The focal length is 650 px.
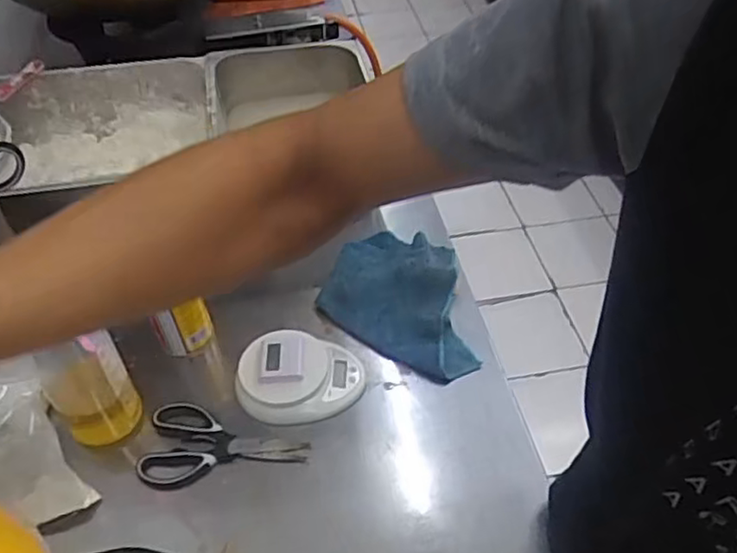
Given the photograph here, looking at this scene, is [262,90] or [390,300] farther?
[262,90]

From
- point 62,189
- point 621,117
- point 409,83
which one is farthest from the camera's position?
point 62,189

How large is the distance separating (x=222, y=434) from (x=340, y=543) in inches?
7.31

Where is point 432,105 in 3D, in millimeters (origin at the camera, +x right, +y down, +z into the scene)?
(31, -82, 313)

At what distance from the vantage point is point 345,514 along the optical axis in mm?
690

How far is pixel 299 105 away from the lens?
3.821 feet

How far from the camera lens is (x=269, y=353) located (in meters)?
0.779

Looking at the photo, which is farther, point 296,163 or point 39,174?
point 39,174

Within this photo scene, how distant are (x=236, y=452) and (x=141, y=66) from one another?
663 millimetres

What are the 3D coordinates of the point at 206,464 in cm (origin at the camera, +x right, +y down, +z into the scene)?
(-18.1, 21.1, 72.7)

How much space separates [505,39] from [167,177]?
18.1 cm

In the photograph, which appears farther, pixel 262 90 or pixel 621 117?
pixel 262 90

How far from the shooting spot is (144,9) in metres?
1.147

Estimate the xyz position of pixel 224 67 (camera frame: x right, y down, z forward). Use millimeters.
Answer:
(-231, -334, 1042)

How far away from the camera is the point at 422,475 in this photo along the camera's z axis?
716 mm

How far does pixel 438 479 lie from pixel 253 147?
491mm

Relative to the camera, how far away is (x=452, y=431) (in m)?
0.758

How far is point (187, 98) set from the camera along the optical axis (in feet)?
3.661

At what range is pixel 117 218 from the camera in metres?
0.326

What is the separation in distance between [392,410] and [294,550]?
19.2cm

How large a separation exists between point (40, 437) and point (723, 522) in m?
0.627

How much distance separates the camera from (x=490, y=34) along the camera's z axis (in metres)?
0.306

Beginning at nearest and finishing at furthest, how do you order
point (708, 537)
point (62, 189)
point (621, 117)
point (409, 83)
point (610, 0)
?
point (610, 0), point (621, 117), point (409, 83), point (708, 537), point (62, 189)
